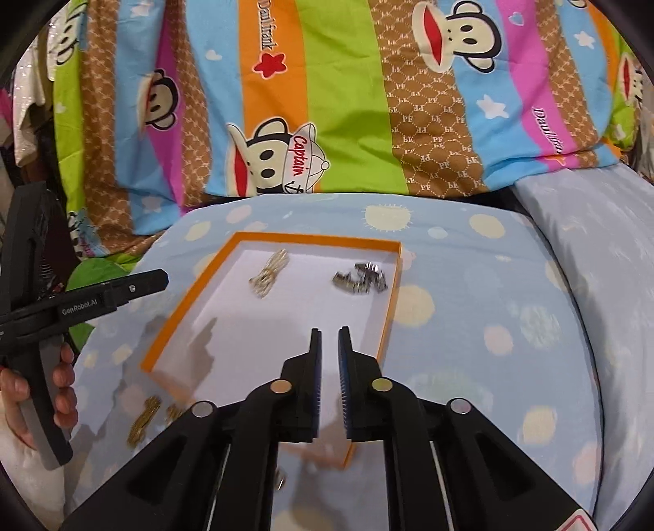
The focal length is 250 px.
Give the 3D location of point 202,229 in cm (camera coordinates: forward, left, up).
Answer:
(39.4, 21.6, 7.8)

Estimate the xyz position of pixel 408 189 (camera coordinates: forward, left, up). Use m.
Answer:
(0.394, -0.135, 0.144)

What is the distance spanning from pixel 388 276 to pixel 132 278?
232 millimetres

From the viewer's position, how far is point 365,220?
326 mm

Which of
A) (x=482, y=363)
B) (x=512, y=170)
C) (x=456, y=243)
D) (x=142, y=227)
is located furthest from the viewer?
(x=142, y=227)

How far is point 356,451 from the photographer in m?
0.147

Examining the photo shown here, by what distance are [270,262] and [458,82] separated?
46.4 centimetres

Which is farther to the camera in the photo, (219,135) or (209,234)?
(219,135)

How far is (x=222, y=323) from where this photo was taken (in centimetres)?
24.9

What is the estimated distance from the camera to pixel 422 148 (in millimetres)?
359

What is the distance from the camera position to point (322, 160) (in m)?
0.440

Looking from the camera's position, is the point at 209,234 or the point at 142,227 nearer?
the point at 209,234

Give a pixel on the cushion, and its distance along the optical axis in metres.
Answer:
[490,327], 0.190 metres

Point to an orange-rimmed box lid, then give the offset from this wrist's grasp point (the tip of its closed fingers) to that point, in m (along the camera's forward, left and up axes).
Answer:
[195, 289], offset (0.126, 0.149, 0.020)

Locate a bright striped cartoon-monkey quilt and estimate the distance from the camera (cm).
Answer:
[327,102], 38.4 cm

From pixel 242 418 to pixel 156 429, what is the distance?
21.2cm

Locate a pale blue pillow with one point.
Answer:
[592,245]

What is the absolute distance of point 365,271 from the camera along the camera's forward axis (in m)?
0.245

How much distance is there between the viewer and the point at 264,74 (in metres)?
0.373

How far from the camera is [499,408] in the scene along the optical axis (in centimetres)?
14.1

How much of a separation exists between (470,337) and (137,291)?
0.276 m
